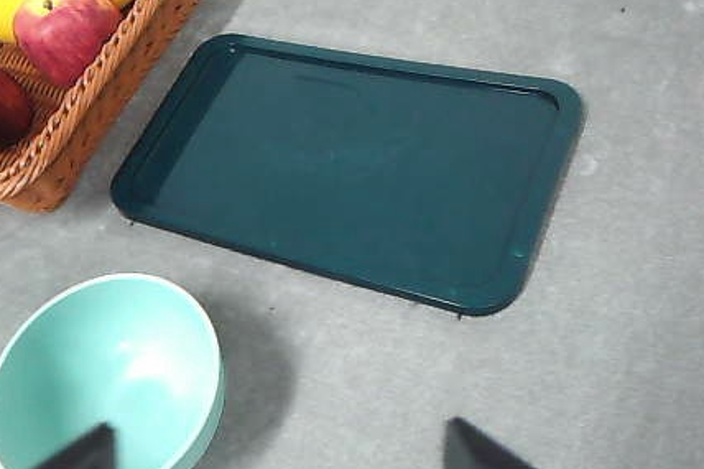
- Should the TCP slide left or right to align with the teal bowl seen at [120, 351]?
A. left B. right
- A. left
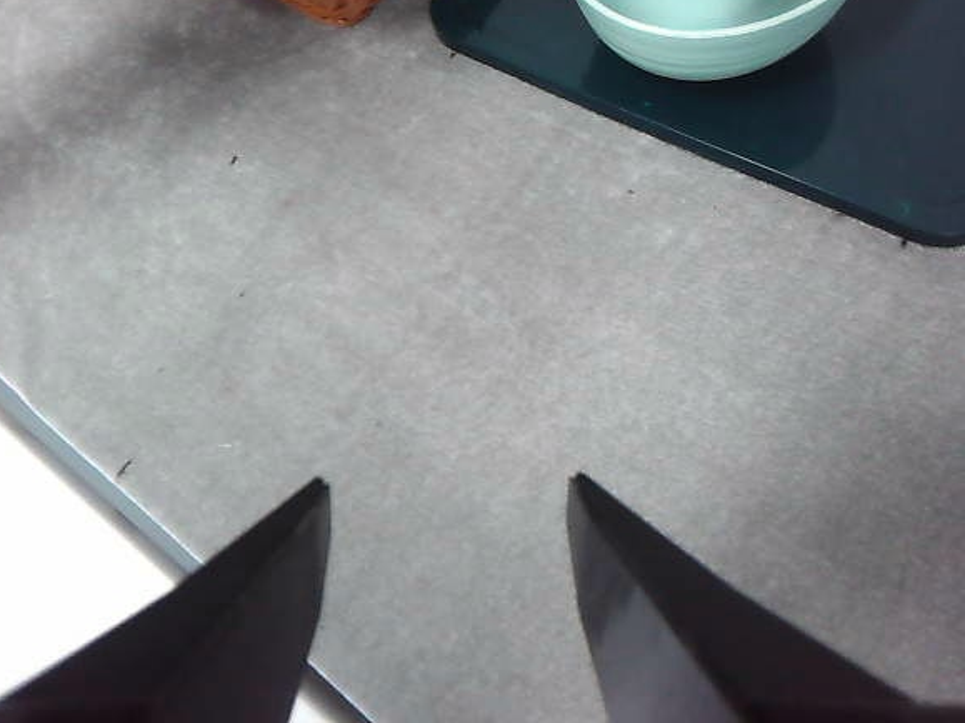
- Should the TCP slide left or right to align with the dark tray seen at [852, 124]?
A. right B. left
- A. right
